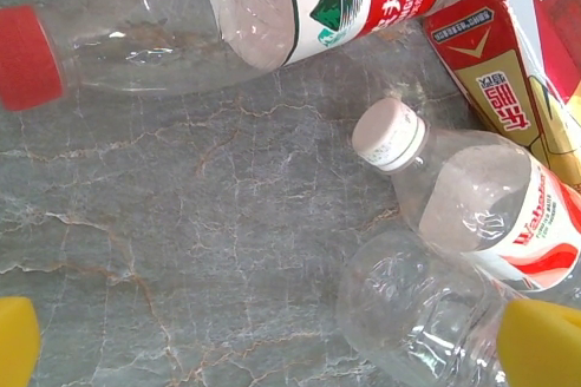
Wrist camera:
end effector approach offset of the bottle at x=208, y=2: 10.0 cm
the red cap at x=11, y=41 from fingertips, gripper axes: 7.6 cm to the left, 4.1 cm up, 6.7 cm forward
tool tip to the white cap at x=389, y=132: 13.2 cm
the bottle at x=208, y=2 lateral side vs the fingertips: left
Vertical gripper aim correction toward the bottle at x=208, y=2 (wrist cam): up
